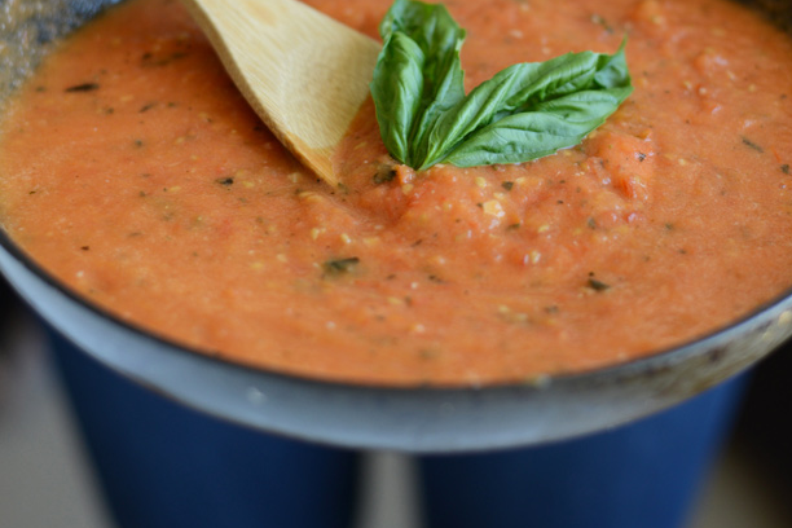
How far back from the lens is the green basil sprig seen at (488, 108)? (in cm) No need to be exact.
I'd say 45 cm.
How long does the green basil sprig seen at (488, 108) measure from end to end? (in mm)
Looks like 69 mm.
